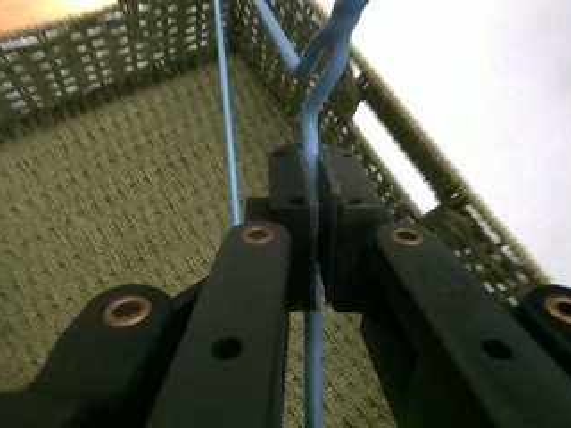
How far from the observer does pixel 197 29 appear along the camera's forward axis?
308 millimetres

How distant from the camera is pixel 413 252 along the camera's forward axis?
7.5 centimetres

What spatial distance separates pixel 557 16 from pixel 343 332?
1.570 ft

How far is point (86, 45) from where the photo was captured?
0.265 m

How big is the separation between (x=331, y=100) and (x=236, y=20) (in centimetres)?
12.0

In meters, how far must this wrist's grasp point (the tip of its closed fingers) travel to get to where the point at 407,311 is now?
0.049

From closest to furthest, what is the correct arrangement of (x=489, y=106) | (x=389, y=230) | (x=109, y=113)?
1. (x=389, y=230)
2. (x=109, y=113)
3. (x=489, y=106)

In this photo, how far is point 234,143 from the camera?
0.306 metres

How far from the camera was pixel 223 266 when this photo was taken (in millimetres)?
71

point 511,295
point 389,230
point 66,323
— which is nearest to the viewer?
point 389,230

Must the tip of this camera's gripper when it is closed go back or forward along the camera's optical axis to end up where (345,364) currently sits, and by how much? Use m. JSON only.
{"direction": "forward", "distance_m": 0.156}

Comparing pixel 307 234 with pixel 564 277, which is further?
pixel 564 277

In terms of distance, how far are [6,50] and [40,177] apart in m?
0.081

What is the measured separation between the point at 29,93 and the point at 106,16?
77 millimetres

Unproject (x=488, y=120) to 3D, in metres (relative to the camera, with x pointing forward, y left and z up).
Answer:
(0.381, -0.201, 0.093)

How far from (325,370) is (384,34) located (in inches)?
12.94

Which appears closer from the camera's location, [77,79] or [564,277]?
[77,79]

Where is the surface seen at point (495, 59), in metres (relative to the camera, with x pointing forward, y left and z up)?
(0.417, -0.228, 0.168)

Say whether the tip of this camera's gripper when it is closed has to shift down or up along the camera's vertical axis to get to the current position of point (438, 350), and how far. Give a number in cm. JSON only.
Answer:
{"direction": "down", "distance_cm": 2.5}

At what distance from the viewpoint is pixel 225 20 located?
328 mm

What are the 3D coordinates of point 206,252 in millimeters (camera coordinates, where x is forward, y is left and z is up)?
(272, 55, -27)

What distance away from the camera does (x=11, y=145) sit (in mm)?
272

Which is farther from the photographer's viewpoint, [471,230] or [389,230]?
[471,230]

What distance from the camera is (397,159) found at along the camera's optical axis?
341 millimetres

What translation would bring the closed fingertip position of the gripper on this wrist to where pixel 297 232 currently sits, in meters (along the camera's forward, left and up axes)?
(-0.016, 0.003, -0.009)

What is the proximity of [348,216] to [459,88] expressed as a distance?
14.43 inches

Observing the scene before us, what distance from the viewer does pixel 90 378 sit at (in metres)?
0.051
